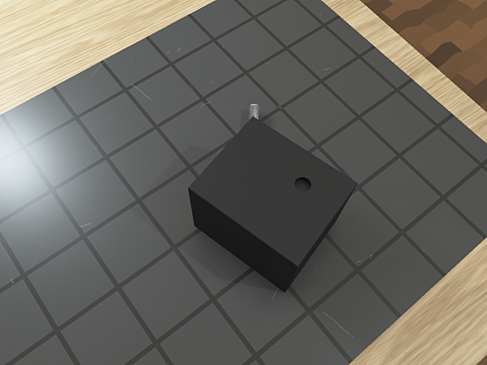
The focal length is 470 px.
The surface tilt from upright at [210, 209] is 0 deg.
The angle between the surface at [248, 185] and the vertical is 90 deg.
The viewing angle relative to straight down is 26 deg.
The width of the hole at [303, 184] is 12mm.
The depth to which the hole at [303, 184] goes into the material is 5mm.
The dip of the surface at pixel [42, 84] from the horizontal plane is 0 deg.
